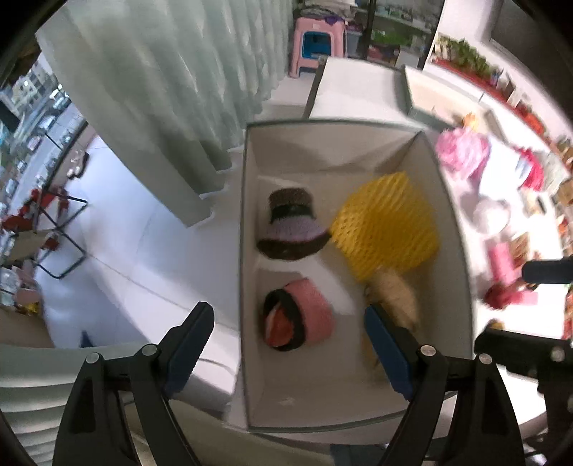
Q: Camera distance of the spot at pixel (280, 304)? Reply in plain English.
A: The camera is separated from the spot at pixel (280, 304) by 20.4 centimetres.
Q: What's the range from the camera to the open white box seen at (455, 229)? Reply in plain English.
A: From where the picture was taken, the open white box seen at (455, 229) is about 16.8 centimetres away.
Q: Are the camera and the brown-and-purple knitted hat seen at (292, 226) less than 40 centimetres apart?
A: Yes
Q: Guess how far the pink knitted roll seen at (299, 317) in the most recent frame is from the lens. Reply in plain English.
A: The pink knitted roll seen at (299, 317) in the most recent frame is at a depth of 19.8 centimetres.
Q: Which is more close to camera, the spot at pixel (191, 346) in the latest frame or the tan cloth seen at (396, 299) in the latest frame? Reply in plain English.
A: Between the tan cloth seen at (396, 299) in the latest frame and the spot at pixel (191, 346) in the latest frame, the nearer to the camera turns out to be the spot at pixel (191, 346) in the latest frame.
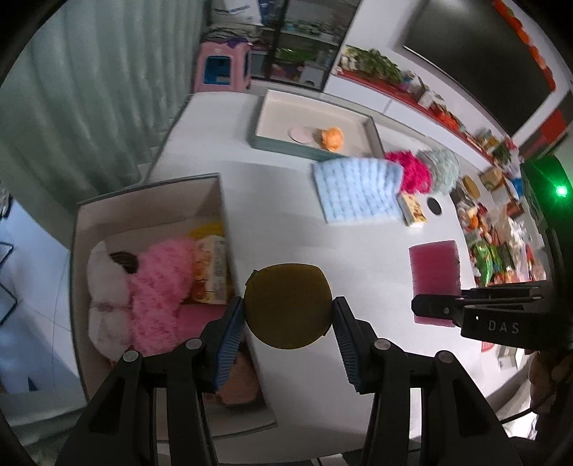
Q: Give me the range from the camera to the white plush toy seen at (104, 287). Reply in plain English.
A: Along the camera's viewing axis, the white plush toy seen at (104, 287) is 16.6 centimetres out.
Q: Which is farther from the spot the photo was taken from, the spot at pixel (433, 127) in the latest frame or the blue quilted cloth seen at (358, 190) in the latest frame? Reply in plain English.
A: From the camera's viewpoint, the farther of the spot at pixel (433, 127) in the latest frame and the blue quilted cloth seen at (358, 190) in the latest frame is the spot at pixel (433, 127) in the latest frame.
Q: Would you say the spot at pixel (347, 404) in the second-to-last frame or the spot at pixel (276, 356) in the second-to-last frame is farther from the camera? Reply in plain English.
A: Comparing the spot at pixel (347, 404) in the second-to-last frame with the spot at pixel (276, 356) in the second-to-last frame, the object at greater depth is the spot at pixel (276, 356) in the second-to-last frame.
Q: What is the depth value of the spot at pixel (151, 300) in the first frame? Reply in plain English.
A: The photo places the spot at pixel (151, 300) in the first frame at a depth of 79.9 centimetres.
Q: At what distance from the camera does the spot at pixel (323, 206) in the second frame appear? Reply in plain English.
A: The distance between the lens and the spot at pixel (323, 206) in the second frame is 38.2 centimetres.
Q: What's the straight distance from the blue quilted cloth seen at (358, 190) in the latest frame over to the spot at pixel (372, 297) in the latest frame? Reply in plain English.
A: The distance separating the blue quilted cloth seen at (358, 190) in the latest frame and the spot at pixel (372, 297) in the latest frame is roughly 20.6 centimetres.
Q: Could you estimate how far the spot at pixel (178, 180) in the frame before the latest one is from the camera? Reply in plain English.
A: The camera sees the spot at pixel (178, 180) in the frame before the latest one at a depth of 64.6 centimetres.
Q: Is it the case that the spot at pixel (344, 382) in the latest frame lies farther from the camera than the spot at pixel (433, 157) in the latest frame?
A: No
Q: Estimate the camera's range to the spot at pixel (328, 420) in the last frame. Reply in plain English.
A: The estimated depth of the spot at pixel (328, 420) in the last frame from the camera is 24.2 centimetres.
